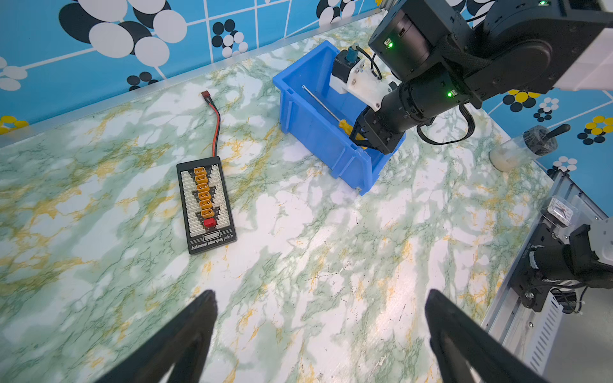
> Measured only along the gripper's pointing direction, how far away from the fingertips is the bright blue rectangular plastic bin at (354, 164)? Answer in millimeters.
277 millimeters.
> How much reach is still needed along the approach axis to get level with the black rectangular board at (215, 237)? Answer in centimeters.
19.7 centimeters.
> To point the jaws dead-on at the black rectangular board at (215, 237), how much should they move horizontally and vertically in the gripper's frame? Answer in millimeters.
153 millimeters to the left; 135 millimeters down.
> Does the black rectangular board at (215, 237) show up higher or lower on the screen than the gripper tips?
Higher.
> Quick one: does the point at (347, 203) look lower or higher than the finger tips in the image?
Higher.
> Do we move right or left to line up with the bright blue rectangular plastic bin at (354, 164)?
Right.
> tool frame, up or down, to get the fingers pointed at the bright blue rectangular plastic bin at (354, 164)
Down.
